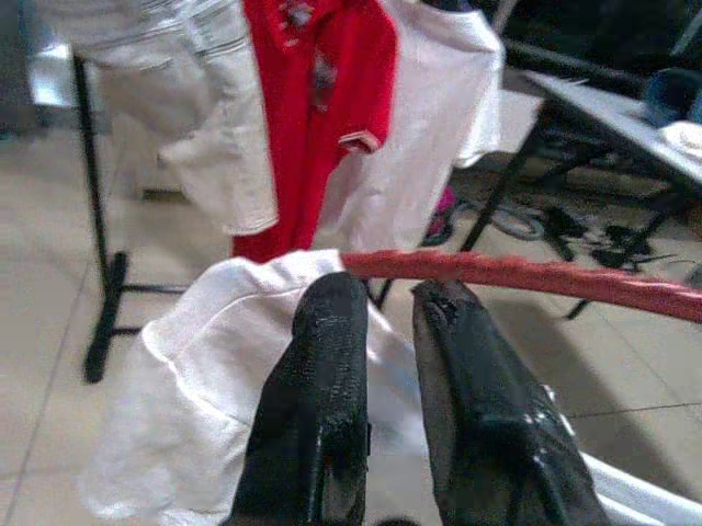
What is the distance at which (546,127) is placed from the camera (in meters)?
0.896

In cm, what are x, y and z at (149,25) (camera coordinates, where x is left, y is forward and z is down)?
(25.3, 55.0, -29.5)

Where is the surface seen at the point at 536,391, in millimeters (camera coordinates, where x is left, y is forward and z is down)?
(-27, 65, 19)

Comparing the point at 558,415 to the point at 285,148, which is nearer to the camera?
the point at 558,415

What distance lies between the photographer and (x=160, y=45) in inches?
22.47

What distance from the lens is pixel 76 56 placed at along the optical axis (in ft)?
2.043

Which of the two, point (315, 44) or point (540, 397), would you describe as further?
point (315, 44)

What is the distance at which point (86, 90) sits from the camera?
68.0cm

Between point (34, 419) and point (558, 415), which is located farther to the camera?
point (34, 419)

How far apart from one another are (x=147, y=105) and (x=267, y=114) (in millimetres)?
186

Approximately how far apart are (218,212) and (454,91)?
459mm

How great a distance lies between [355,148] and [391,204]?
8.06 inches

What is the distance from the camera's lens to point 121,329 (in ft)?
3.107

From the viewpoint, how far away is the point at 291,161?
78.7 cm

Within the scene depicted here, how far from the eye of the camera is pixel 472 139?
0.786 metres

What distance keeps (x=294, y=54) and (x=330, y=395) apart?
0.745 metres

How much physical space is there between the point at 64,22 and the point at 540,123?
2.641 ft

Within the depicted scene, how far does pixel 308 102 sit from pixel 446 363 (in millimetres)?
742

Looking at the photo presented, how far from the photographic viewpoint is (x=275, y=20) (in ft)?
2.327

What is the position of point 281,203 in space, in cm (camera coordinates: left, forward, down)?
(13.5, 82.7, -11.1)

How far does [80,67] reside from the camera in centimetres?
65.1
